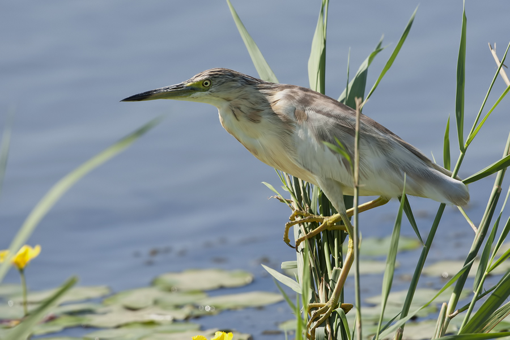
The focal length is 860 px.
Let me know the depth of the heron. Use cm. 79.0
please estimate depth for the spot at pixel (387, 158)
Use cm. 79.5
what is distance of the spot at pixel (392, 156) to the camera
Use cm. 79.7
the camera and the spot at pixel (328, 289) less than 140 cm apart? yes
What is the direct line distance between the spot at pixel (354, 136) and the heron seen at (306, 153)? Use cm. 4.7
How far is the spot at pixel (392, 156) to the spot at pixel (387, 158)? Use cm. 0.5
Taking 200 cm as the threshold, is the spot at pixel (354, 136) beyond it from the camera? no
